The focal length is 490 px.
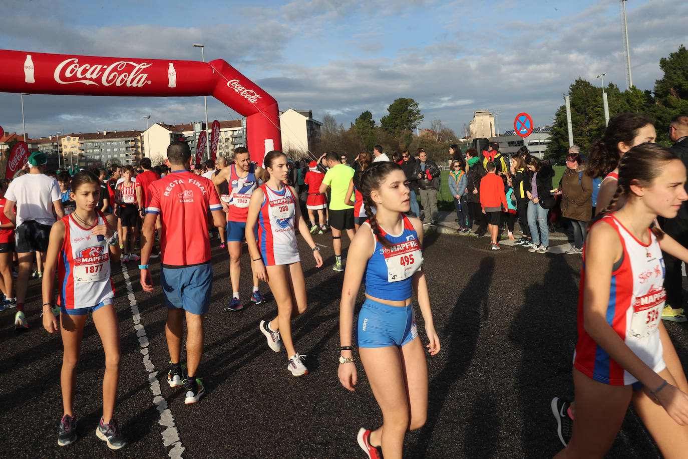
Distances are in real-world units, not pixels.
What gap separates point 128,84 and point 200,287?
10226 millimetres

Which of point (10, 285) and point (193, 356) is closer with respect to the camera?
point (193, 356)

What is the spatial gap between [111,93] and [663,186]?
13279mm

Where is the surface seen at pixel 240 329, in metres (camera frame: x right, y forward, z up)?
(-1.29, 6.10, -1.24)

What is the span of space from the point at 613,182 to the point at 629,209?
2.96 ft

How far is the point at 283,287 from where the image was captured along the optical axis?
16.3 ft

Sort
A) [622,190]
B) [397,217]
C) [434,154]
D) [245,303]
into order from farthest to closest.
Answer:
[434,154], [245,303], [397,217], [622,190]

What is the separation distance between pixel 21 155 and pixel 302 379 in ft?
47.9

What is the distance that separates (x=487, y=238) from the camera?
11922 millimetres

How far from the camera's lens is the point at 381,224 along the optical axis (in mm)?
2867

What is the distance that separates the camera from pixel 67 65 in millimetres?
11836

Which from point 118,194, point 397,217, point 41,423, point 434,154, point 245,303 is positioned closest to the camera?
point 397,217

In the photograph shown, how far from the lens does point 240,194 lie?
24.0ft

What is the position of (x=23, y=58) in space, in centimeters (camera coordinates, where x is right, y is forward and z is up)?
(-737, 1134, 392)

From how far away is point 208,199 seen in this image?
14.6 ft

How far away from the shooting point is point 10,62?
1114 cm

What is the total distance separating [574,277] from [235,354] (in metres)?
5.26

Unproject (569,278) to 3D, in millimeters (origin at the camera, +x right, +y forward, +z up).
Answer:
(3445, 7523, -753)

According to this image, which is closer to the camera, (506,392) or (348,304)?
(348,304)

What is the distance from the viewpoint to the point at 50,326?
3.47 meters

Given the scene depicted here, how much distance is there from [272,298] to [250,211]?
2679 millimetres

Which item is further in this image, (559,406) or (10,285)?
(10,285)

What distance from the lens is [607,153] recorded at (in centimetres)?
345
